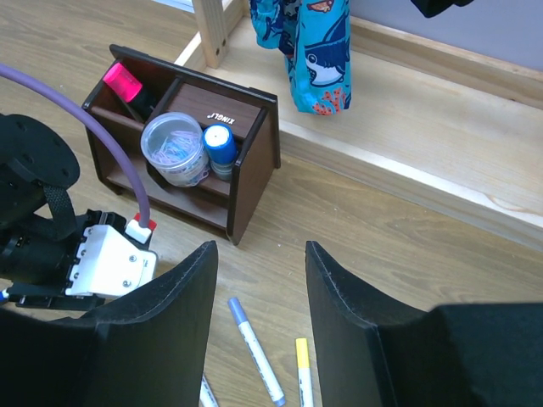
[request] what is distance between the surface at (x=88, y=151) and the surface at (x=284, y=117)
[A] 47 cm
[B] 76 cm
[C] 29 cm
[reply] C
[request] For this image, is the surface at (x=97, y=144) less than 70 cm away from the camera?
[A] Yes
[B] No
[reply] A
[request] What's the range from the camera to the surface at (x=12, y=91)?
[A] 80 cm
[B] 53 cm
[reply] B
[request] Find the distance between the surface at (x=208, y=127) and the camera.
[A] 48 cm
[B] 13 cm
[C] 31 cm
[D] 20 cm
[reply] C
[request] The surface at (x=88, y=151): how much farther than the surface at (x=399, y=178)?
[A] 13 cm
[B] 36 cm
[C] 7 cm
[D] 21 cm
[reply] C
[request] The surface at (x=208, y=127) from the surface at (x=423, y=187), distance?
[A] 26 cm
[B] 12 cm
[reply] A
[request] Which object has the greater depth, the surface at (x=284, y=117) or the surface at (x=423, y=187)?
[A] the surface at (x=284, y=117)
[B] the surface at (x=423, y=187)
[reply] A
